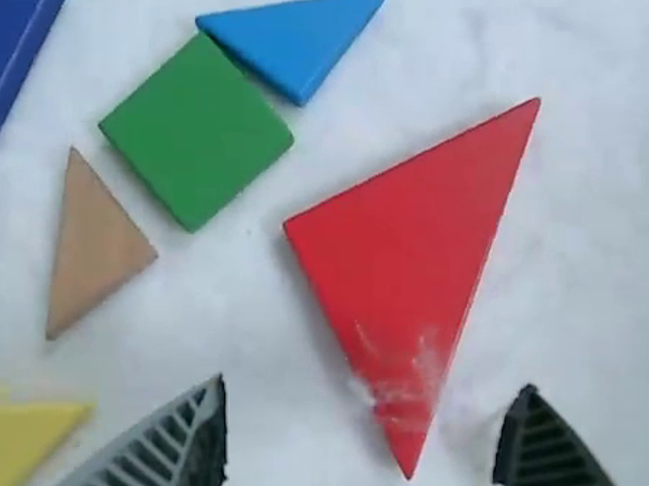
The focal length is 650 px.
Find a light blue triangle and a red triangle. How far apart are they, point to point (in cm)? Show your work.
Light blue triangle: at (297, 36), depth: about 15.5 cm
Red triangle: at (424, 263), depth: about 15.5 cm
Difference in the image plane: about 6.2 cm
Depth difference = 15.5 - 15.5 = 0.0 cm
Straight-line distance = sqrt(difference in the image plane^2 + depth difference^2) = sqrt(6.2^2 + 0.0^2) = 6.2 cm
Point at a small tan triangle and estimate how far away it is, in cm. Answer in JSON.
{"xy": [93, 240], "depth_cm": 16.0}
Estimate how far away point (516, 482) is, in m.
0.098
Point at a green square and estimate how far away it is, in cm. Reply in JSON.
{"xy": [195, 130], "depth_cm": 15.4}
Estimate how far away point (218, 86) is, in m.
0.154
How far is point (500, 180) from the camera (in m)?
0.154
